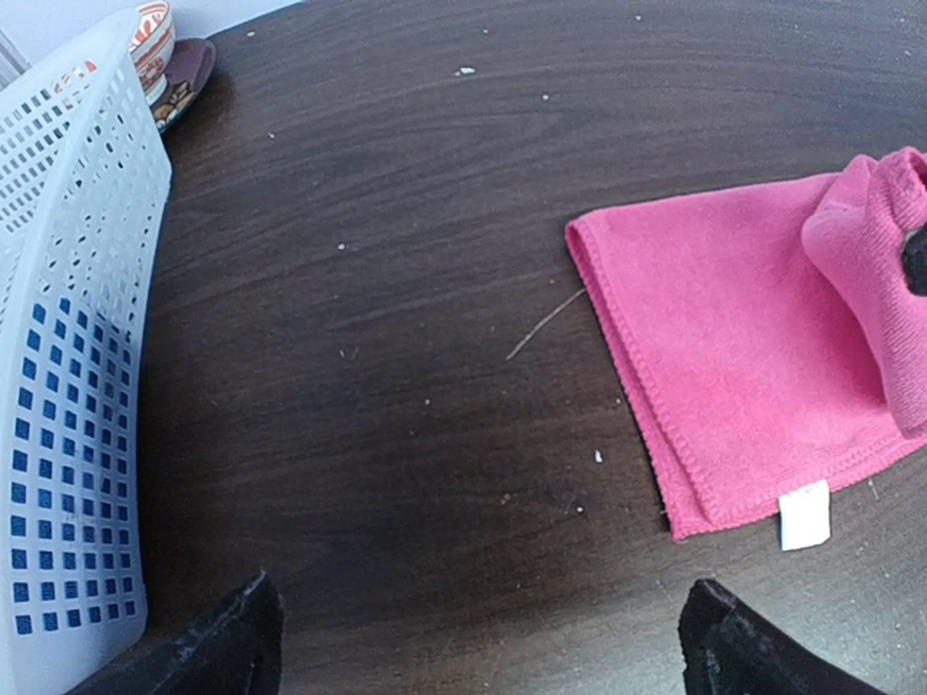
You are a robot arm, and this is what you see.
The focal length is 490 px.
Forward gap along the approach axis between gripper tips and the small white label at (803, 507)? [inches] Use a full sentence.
In the pointing direction, the distance still to close between the jaws and the small white label at (803, 507) is 2.5 inches.
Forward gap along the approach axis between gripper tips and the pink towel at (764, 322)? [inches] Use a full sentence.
In the pointing direction, the distance still to close between the jaws and the pink towel at (764, 322) is 4.6 inches.
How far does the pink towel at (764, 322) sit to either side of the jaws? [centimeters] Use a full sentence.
Measured left/right from the fingertips, the pink towel at (764, 322) sits 12.4 centimeters right.
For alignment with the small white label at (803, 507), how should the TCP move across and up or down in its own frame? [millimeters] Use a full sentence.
The sideways and vertical offset from the gripper's axis to the small white label at (803, 507) is 132 millimeters right and 34 millimeters down.
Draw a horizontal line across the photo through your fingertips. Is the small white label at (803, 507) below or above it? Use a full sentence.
In the photo, the small white label at (803, 507) is above the fingertips.
